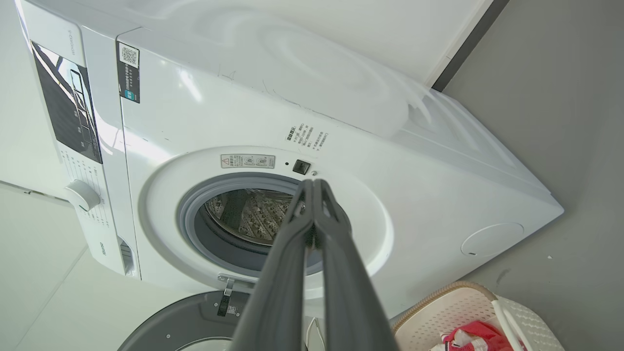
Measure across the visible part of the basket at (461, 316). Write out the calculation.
Real size ≈ 23.3 cm
Edges: (401, 316), (538, 316)
Size in pixels = 538 - 401 = 137 px
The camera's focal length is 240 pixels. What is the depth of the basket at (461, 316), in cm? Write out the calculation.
Distance from the camera = focal length * real size / size in pixels = 240 * 23.3 / 137 = 40.8 cm
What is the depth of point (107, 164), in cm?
35.1
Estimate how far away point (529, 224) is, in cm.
41.4
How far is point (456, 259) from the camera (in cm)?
48.4
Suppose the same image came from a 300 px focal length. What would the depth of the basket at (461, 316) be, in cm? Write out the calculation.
Distance from the camera = focal length * real size / size in pixels = 300 * 23.3 / 137 = 51.0 cm
